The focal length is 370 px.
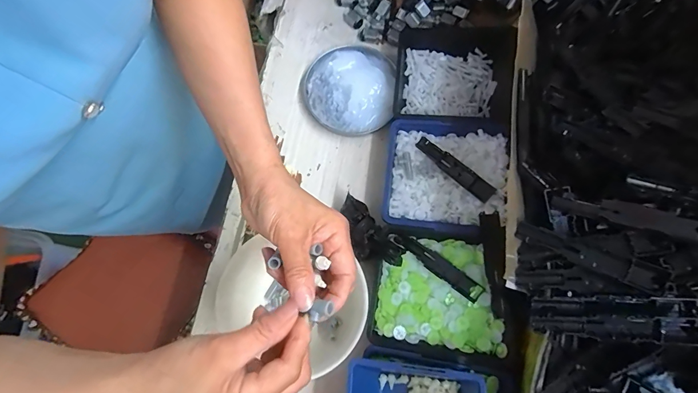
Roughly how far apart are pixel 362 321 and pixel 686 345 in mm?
283

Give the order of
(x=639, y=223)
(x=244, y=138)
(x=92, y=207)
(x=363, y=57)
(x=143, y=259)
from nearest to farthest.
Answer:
(x=244, y=138) < (x=639, y=223) < (x=92, y=207) < (x=363, y=57) < (x=143, y=259)

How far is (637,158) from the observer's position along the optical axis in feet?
1.147

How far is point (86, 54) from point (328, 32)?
1.450 feet

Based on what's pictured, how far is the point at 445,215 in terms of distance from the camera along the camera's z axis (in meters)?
0.475

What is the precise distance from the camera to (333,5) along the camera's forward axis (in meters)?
0.615

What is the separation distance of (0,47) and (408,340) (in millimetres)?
425

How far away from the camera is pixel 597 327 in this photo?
1.044ft

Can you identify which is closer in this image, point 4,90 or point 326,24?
point 4,90

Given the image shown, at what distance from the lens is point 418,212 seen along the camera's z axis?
0.479 m

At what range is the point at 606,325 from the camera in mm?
314

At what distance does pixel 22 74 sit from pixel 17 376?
7.63 inches

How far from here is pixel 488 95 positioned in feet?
1.790

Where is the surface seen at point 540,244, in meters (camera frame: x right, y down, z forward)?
(0.182, 0.045, 0.351)

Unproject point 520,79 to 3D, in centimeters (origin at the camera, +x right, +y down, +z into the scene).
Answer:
(18.6, -12.7, 40.1)

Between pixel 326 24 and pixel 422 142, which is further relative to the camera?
pixel 326 24

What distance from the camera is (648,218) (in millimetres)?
322

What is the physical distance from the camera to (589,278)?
0.330 m

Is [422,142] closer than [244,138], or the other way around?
[244,138]

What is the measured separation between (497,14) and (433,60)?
119 mm

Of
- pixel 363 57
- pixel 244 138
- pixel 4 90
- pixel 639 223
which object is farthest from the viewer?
pixel 363 57

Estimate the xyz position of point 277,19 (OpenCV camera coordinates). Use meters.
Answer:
(-0.116, -0.288, 0.599)

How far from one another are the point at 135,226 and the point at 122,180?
0.164 metres
